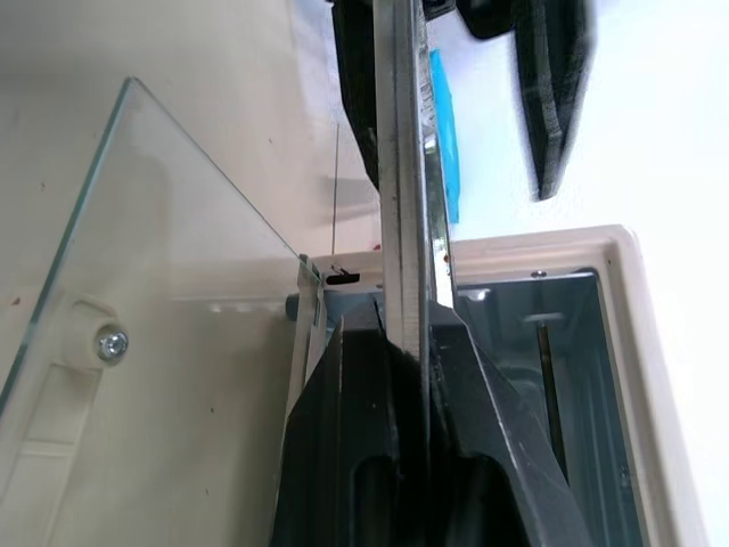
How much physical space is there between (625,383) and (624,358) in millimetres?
11

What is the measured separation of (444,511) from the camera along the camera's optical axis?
6.0 cm

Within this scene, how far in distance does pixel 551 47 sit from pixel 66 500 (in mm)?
195

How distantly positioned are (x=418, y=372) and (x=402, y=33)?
0.059 meters

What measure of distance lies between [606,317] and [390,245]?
172mm

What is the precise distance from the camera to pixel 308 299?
238mm

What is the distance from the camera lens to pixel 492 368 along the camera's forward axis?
0.214 feet

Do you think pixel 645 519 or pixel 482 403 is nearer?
pixel 482 403

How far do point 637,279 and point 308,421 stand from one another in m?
0.192

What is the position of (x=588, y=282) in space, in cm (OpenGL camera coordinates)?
(11.2, -0.4, -21.9)

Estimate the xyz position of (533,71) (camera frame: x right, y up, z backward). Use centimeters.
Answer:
(3.8, 4.4, -9.7)

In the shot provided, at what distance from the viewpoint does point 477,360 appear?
6.5 cm

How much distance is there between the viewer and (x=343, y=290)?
0.240 meters

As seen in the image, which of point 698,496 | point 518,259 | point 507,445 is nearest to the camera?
point 507,445

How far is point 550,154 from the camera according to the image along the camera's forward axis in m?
0.098

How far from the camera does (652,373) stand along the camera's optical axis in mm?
183

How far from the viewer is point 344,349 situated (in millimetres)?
71

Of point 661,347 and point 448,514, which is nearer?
point 448,514

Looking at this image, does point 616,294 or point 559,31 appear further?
point 616,294

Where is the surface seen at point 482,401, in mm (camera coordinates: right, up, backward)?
(17, -17, -60)

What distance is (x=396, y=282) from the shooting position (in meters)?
0.072

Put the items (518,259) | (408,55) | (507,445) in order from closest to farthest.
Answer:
(507,445)
(408,55)
(518,259)
